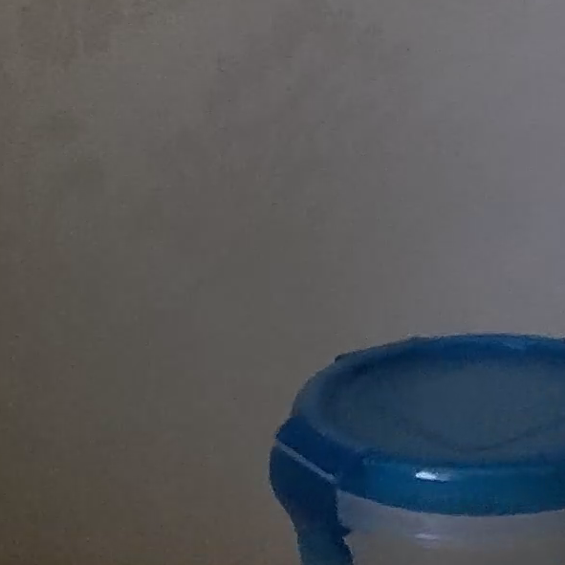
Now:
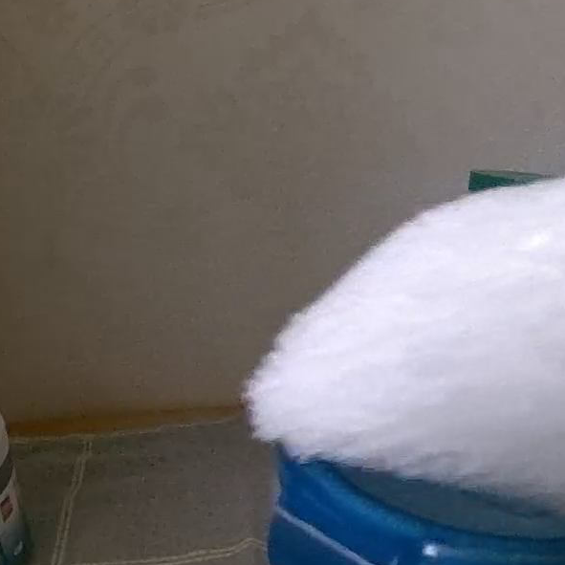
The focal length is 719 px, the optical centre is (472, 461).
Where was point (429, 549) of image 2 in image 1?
moved
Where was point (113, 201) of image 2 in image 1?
[47, 321]
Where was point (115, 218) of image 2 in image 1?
[54, 346]
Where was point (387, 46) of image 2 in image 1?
[443, 34]
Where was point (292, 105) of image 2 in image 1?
[298, 143]
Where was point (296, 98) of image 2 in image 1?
[305, 132]
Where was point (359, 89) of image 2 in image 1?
[406, 106]
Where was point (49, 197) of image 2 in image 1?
out of view
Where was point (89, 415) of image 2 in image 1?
out of view
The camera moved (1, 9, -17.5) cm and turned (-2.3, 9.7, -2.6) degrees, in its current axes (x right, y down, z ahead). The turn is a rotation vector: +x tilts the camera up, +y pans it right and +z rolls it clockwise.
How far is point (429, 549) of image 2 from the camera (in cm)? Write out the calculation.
Same point in image 1: it moved, so can't triangulate
Depth ≈ 9.1 cm
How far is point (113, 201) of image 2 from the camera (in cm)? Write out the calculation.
Same point in image 1: (47, 321)
Lens distortion: too large to triangulate
Depth ≈ 40.9 cm
